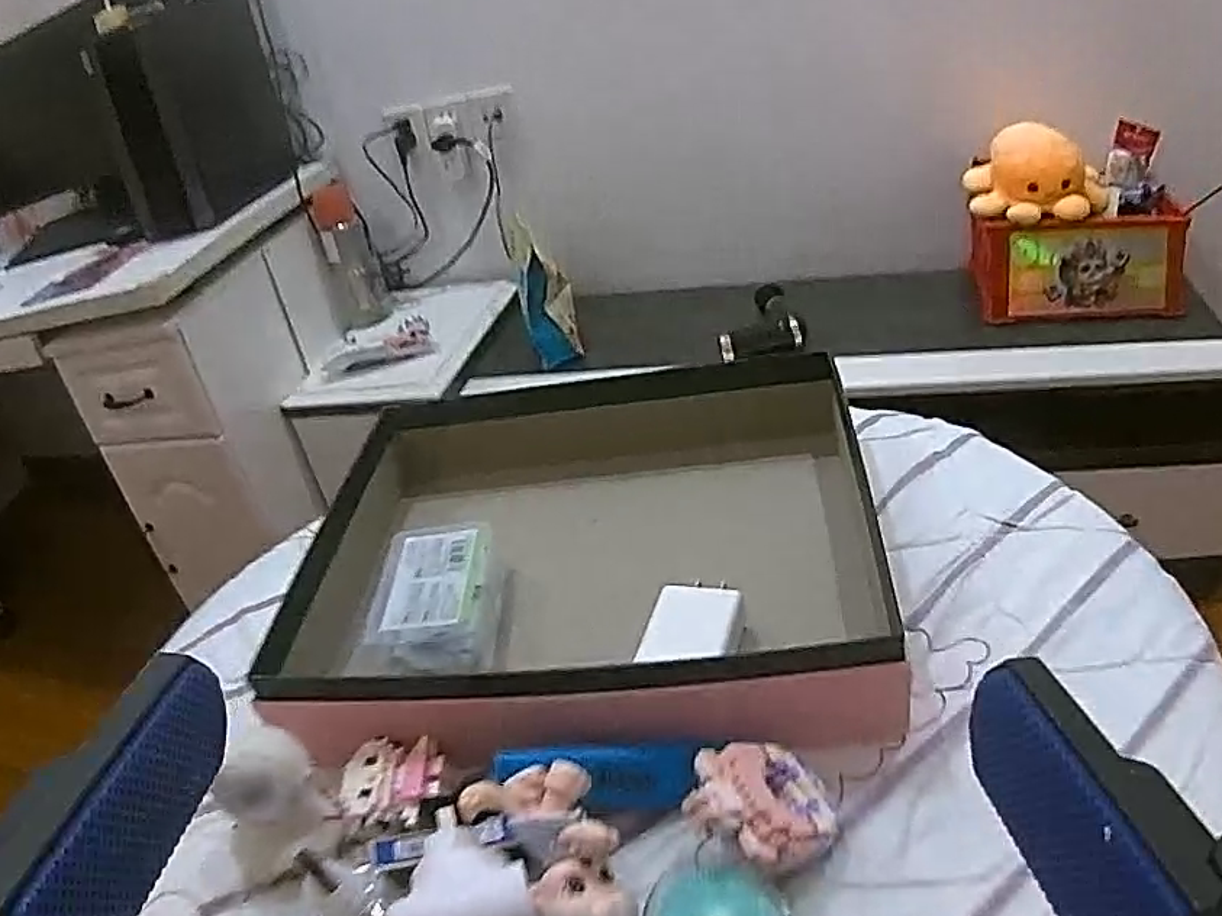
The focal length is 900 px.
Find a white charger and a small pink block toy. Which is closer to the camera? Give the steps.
White charger: pixel (690, 623), depth ≈ 38.6 cm
Small pink block toy: pixel (389, 776), depth ≈ 34.4 cm
Depths: 34.4 < 38.6
Closer to the camera: small pink block toy
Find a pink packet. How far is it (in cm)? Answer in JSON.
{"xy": [763, 805], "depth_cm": 28.6}
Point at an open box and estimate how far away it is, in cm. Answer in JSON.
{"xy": [879, 565], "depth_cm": 36.2}
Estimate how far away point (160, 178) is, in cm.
127.4
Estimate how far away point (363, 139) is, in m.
1.53
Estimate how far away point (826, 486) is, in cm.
48.3
